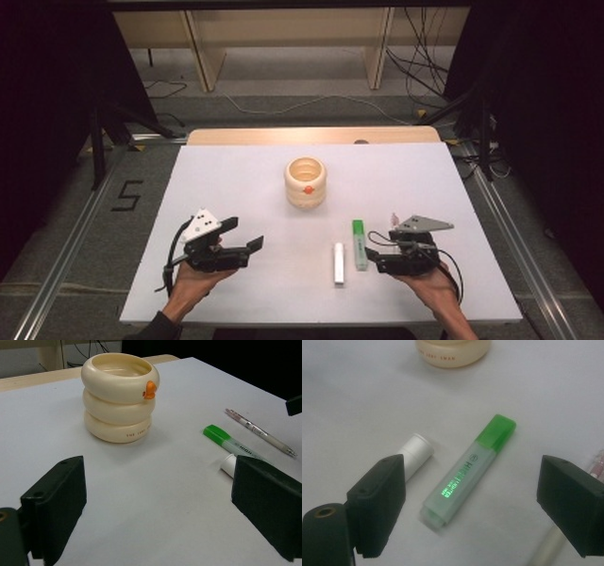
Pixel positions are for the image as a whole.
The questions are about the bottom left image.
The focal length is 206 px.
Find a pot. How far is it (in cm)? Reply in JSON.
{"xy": [118, 396], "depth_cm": 24.3}
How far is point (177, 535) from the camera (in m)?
0.210
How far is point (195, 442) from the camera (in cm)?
33.0
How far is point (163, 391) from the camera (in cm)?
44.7
